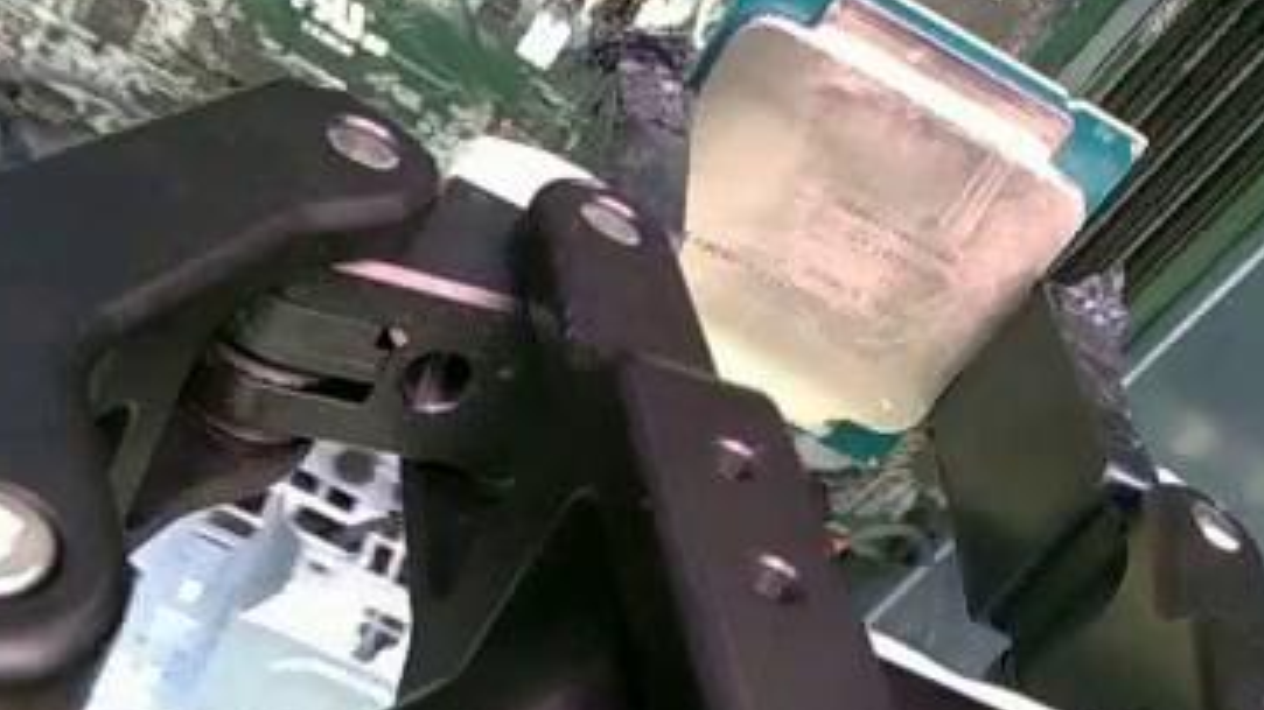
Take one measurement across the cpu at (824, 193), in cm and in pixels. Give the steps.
Actual size ≈ 4.1 cm
Edges: (690, 113), (1014, 307)
Size in the image = sqrt((1014 - 690)^2 + (307 - 113)^2) = 378 px
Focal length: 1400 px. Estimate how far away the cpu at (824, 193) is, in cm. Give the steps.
Distance = focal length * actual size / size in the image = 1400 * 4.1 / 378 = 15.2 cm
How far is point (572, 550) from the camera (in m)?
0.086
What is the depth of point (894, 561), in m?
0.353
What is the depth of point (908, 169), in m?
0.142
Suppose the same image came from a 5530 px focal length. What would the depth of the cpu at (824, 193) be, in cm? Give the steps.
Distance = focal length * actual size / size in the image = 5530 * 4.1 / 378 = 60.0 cm
